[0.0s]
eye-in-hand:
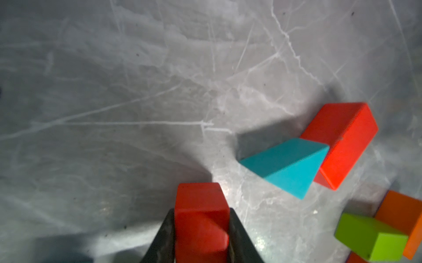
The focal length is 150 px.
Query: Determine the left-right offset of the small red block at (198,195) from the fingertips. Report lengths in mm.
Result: Left 4 millimeters
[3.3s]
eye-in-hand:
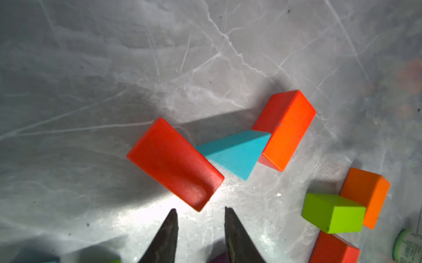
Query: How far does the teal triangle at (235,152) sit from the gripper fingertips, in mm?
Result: About 43 millimeters
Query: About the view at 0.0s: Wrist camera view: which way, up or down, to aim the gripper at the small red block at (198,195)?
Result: Up
